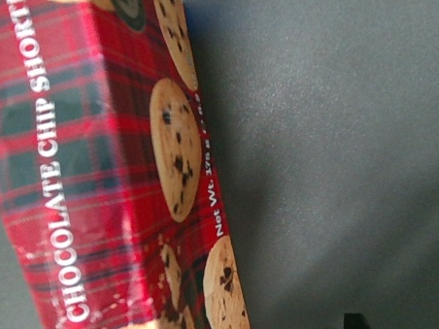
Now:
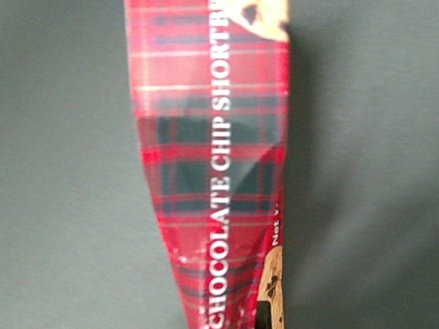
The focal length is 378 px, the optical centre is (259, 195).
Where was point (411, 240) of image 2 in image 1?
[404, 218]
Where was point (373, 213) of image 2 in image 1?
[361, 193]
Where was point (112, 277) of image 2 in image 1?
hidden
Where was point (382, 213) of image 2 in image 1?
[370, 192]
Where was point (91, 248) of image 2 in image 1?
hidden
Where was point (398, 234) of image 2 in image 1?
[390, 213]
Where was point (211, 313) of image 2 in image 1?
moved
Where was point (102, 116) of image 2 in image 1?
hidden
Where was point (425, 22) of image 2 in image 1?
out of view
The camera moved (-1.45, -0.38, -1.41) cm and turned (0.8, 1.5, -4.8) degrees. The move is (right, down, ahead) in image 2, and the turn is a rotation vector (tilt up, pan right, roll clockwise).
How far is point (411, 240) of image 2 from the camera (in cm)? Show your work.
Match in image 1: (404, 218)
Lens distortion: small
With the camera's turn undone = (404, 218) rotated by (-0.8, -1.5, 4.8) degrees = (390, 235)
Disparity in x = 390 − 411 = -21 px
Pixels from centre = 390 − 259 = 131 px
Depth = (focal length × move right − pixels from centre × move ahead) ÷ disparity = (378 × (-1.45) − 131 × (-1.41)) ÷ (-21) = (-548.1 − (-184.71)) ÷ (-21) = -363.39 ÷ (-21) = 17.3 cm
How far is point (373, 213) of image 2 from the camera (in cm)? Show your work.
Match in image 1: (361, 193)
Lens distortion: small
With the camera's turn undone = (361, 193) rotated by (-0.8, -1.5, 4.8) degrees = (350, 206)
Disparity in x = 350 − 373 = -23 px
Pixels from centre = 350 − 259 = 91 px
Depth = (focal length × move right − pixels from centre × move ahead) ÷ disparity = (378 × (-1.45) − 91 × (-1.41)) ÷ (-23) = (-548.1 − (-128.31)) ÷ (-23) = -419.79 ÷ (-23) = 18.3 cm
